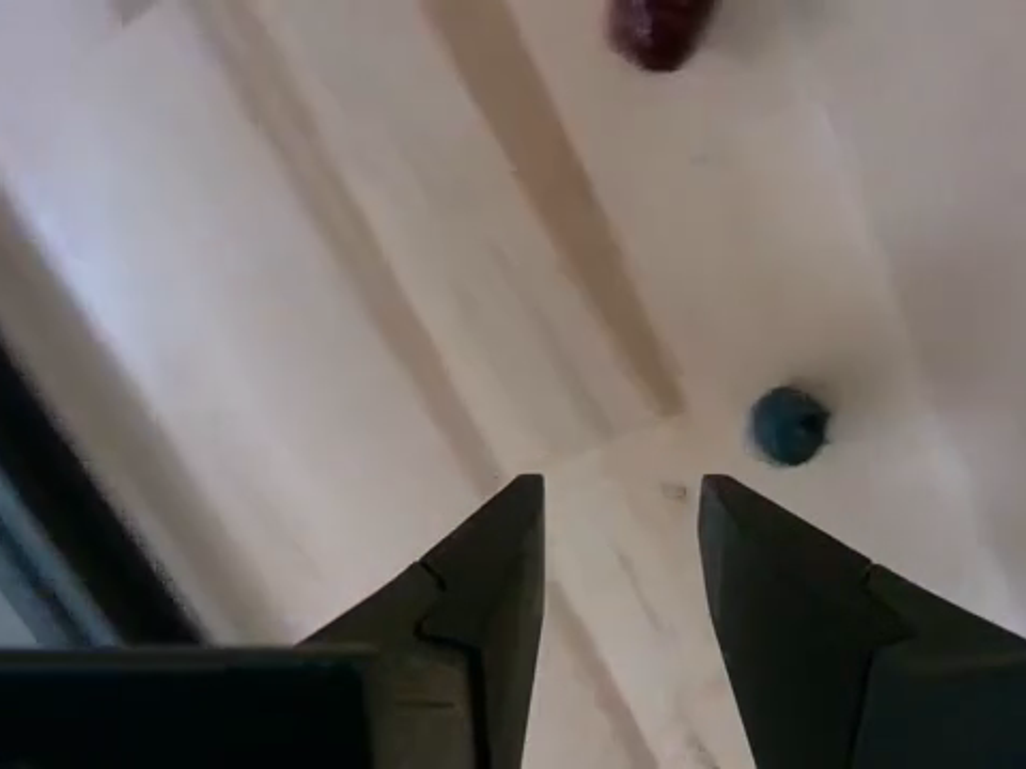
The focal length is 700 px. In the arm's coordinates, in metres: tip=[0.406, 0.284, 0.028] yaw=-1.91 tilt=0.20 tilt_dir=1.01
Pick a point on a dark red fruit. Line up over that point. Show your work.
Dark red fruit: at (640, 33)
Where the gripper would land: (655, 431)
Gap right in the image ≈ -0.003 m
Gap up in the image ≈ 0.072 m
Image right, in the arm's axes = (cos(yaw), sin(yaw)) = (cos(-1.91), sin(-1.91)) = (-0.333, -0.943)
Image up, in the arm's axes = (-sin(yaw), cos(yaw)) = (0.943, -0.333)
Move = gap right * image right + gap up * image up = -0.003 * (-0.333, -0.943) + 0.072 * (0.943, -0.333) = (0.069, -0.021) m
Goal = tip + move = (0.406, 0.284) + (0.069, -0.021) = (0.475, 0.263) m
Length of the move = sqrt(0.069^2 + (-0.021)^2) = 0.072 m
Already lined up (within 0.02 m)? 0.072 >= 0.02, so no
